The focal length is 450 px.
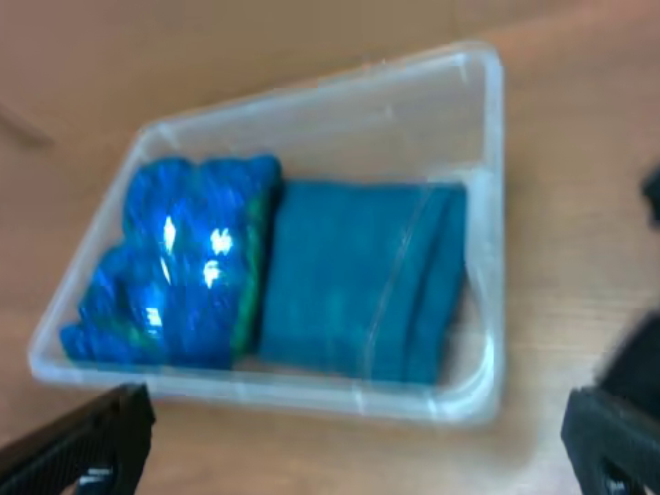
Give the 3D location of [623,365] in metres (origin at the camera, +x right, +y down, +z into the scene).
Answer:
(0.198, 0.079, 0.286)

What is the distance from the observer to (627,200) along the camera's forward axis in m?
0.354

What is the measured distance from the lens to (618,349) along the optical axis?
308 mm

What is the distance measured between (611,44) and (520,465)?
0.410 meters

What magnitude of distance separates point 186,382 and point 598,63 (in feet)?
1.554

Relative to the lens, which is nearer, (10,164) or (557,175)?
(557,175)

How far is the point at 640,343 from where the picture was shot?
28.3 cm

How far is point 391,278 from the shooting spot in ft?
1.153

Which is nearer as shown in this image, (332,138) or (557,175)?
(557,175)

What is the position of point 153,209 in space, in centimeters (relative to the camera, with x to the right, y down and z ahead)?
(-16.2, -3.5, 42.2)

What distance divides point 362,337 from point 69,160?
748 mm

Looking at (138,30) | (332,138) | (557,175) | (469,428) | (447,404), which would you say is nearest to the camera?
(447,404)

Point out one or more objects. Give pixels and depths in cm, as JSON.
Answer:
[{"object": "container", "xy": [479, 392], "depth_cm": 22.3}]

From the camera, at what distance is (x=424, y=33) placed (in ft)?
1.876

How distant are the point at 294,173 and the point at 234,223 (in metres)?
0.139

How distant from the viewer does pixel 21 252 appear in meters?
0.761

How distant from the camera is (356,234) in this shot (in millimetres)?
384

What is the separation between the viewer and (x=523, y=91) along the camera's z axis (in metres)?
0.454
